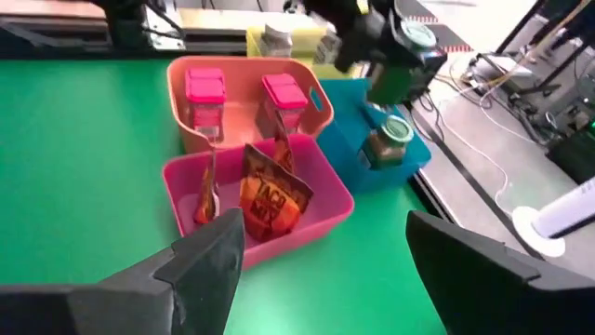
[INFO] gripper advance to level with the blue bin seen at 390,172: 29cm
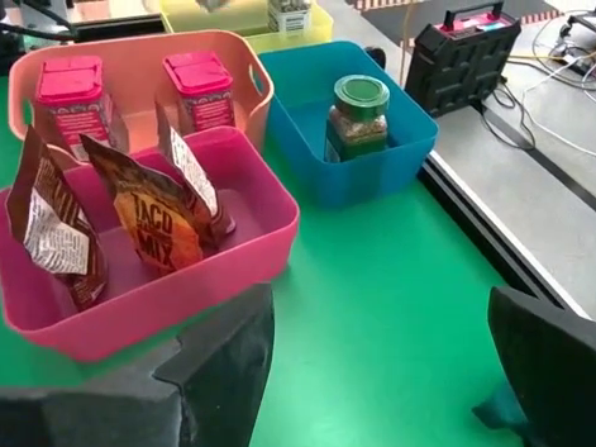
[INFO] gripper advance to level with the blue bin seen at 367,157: 25cm
